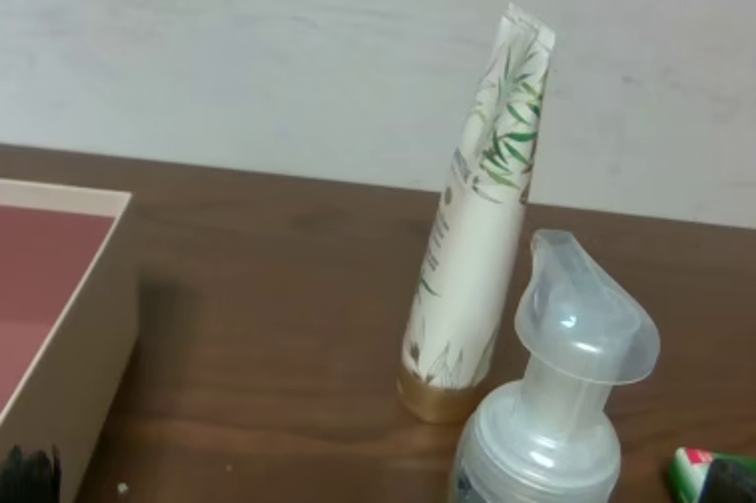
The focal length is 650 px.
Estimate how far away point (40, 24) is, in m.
0.532
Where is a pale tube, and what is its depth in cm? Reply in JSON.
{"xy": [477, 214], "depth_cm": 28.9}
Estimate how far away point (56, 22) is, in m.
0.532
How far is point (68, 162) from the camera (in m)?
0.572
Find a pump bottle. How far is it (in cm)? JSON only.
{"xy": [543, 454], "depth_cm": 16.6}
